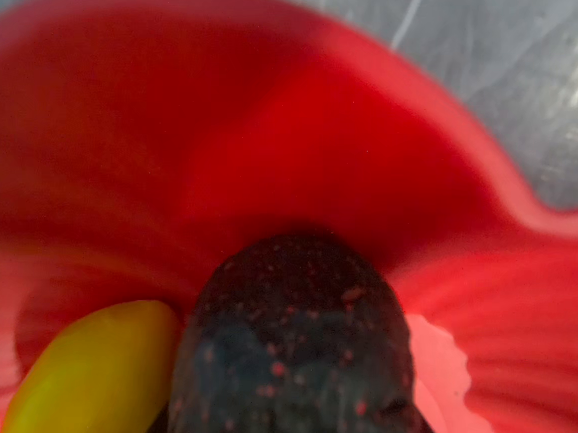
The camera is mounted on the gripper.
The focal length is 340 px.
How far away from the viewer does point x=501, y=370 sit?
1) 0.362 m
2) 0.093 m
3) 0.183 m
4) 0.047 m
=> 2
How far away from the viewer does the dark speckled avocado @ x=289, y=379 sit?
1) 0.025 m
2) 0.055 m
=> 2
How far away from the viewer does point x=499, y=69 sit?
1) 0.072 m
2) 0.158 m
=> 1
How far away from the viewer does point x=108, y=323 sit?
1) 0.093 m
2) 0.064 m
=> 1
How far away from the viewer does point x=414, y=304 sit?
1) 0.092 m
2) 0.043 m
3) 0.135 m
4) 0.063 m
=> 1
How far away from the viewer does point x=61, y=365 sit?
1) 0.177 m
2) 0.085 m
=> 2
